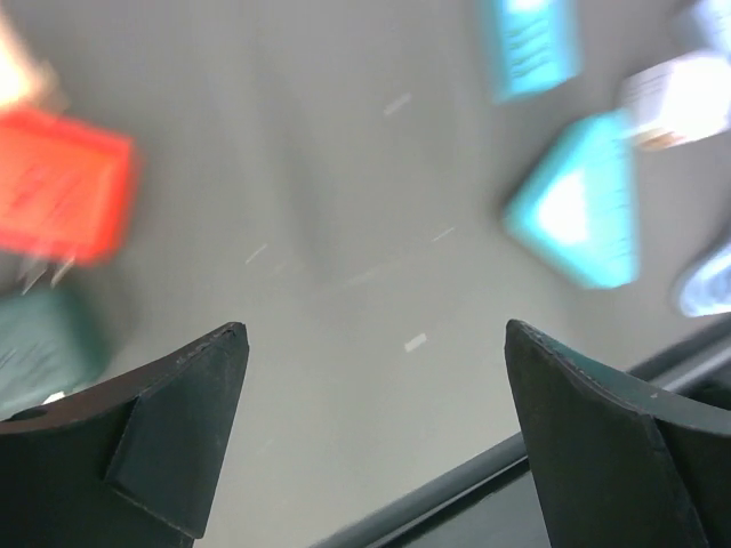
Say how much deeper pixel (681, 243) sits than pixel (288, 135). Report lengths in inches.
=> Approximately 6.0 inches
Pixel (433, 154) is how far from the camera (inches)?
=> Approximately 14.1 inches
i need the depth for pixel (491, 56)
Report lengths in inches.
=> Approximately 14.6 inches
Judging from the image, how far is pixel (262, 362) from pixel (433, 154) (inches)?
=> Approximately 8.2 inches
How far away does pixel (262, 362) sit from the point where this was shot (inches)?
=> Approximately 12.5 inches
